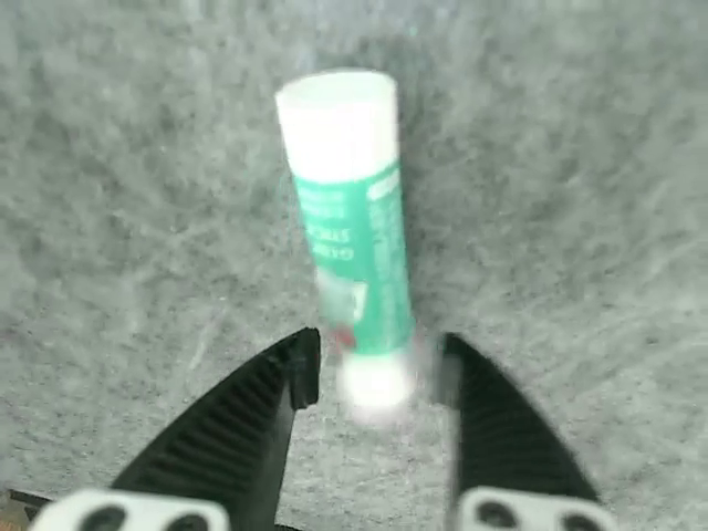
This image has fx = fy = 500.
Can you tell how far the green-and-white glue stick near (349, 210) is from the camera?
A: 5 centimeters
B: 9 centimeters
B: 9 centimeters
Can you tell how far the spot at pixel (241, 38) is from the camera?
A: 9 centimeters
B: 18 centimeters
A: 9 centimeters
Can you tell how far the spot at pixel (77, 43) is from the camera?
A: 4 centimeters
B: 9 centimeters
B: 9 centimeters
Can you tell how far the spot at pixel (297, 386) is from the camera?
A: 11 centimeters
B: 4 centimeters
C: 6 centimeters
A: 11 centimeters
